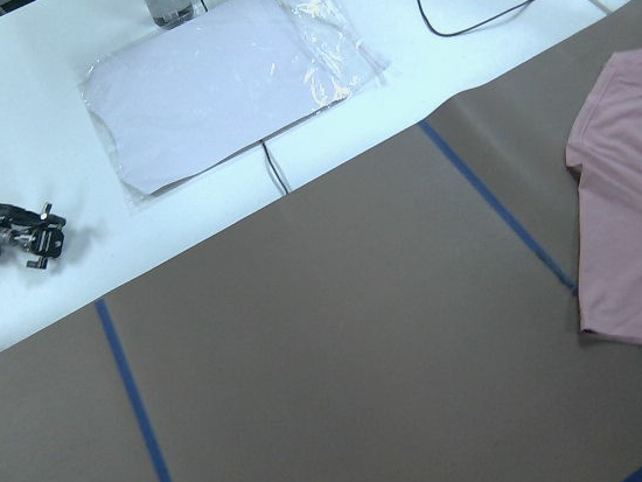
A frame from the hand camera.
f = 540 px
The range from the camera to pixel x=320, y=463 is 0.468 metres.
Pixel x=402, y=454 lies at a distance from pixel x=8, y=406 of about 0.376 metres.
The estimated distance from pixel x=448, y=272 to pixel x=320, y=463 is 0.217 metres.
